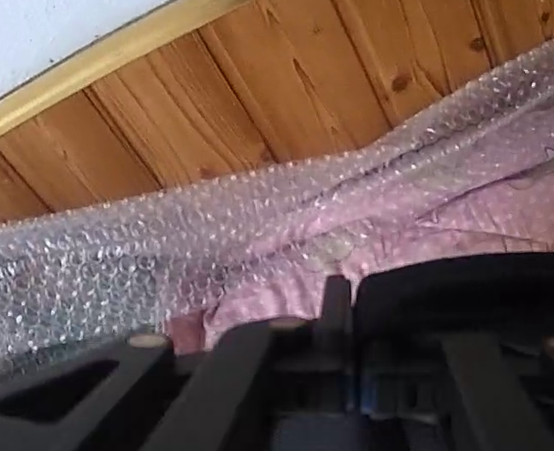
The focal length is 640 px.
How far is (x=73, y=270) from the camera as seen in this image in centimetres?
41.9

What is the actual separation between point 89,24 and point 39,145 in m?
0.115

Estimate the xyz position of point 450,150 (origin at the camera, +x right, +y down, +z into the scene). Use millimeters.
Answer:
(130, -56, 467)

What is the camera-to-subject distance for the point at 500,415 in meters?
0.073

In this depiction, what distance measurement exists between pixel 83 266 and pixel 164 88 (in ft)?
0.497

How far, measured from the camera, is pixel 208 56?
1.516ft

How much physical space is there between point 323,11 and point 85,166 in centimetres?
23.5

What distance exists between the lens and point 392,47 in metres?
0.469

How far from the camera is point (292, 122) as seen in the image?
0.507 m

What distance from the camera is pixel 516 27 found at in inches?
18.24

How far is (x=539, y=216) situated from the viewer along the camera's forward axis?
0.454 meters

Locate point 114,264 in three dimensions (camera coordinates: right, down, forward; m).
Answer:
(-0.109, 0.028, 0.419)

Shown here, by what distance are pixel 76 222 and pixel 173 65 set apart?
141mm

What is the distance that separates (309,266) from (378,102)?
14.5 centimetres

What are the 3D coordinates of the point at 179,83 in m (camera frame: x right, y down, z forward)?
(-0.076, -0.106, 0.475)

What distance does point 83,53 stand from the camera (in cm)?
45.5

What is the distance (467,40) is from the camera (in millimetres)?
469

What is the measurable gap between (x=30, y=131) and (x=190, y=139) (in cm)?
13.3
